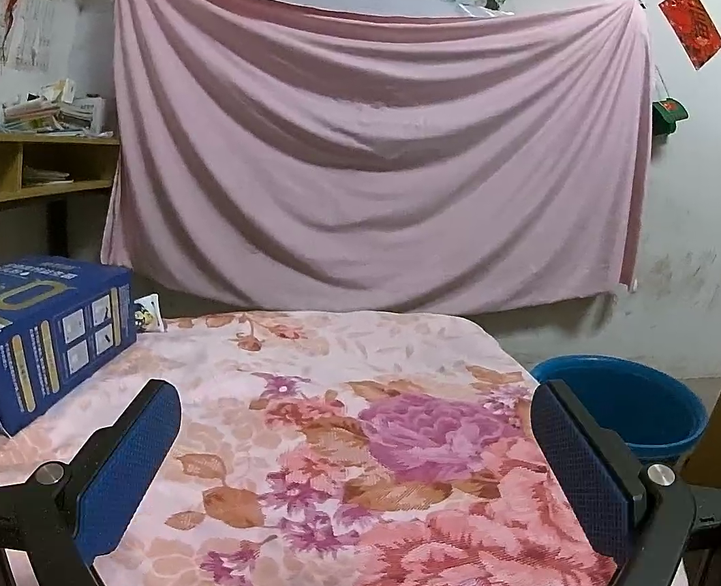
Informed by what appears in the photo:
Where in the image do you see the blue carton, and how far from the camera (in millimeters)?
(14, 336), 187 millimeters

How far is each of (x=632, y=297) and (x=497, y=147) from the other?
792 millimetres

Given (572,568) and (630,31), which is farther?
(630,31)

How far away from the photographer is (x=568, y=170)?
115.6cm

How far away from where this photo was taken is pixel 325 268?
1.192 m

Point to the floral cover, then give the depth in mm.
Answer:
(349, 486), 216 mm

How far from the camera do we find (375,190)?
117.9 centimetres

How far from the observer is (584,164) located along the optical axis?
115.0 cm

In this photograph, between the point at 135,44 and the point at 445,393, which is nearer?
the point at 445,393

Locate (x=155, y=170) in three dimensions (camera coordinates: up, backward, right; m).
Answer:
(0.347, -1.073, -0.595)

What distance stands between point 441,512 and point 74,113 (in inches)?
51.21

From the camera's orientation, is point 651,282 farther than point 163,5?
Yes

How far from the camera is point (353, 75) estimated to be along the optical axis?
1.080 metres

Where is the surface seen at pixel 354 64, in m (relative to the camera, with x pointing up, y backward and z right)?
(0.646, -1.065, -0.014)

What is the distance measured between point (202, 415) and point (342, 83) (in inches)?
42.48

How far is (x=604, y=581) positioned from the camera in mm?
135

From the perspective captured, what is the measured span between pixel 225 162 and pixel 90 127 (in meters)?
0.482

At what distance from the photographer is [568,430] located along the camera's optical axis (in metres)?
0.087

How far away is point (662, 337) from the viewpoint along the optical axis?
55.01 inches
